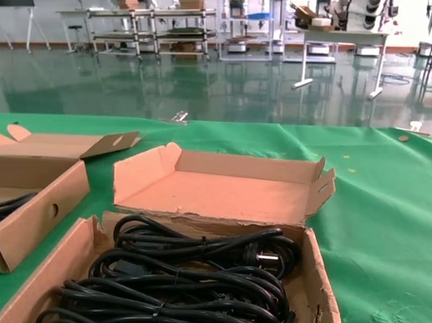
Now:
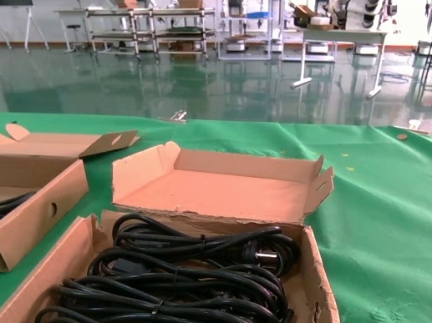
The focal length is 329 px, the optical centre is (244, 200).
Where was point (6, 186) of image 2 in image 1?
[7, 187]
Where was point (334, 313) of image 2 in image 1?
[336, 316]
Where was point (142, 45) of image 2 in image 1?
[143, 46]
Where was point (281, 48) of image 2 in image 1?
[282, 49]
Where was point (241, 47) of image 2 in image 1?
[243, 48]
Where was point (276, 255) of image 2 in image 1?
[278, 257]
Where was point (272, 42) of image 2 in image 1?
[273, 43]
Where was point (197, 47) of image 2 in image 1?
[198, 47]
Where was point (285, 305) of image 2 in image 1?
[286, 307]
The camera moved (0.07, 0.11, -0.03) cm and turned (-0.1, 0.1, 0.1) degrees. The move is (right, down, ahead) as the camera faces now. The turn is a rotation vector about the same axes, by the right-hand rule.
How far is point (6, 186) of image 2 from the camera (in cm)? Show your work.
Match in image 1: (7, 187)
Lens distortion: too large to triangulate
Depth ≈ 49.4 cm
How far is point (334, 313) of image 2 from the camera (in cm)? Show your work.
Match in image 1: (336, 316)
Lens distortion: small
Without the rotation = (336, 316) rotated by (0.1, -0.1, -0.1) degrees = (336, 315)
Shift in x = 336 − 334 = 2 px, too small to triangulate
Depth ≈ 23.8 cm
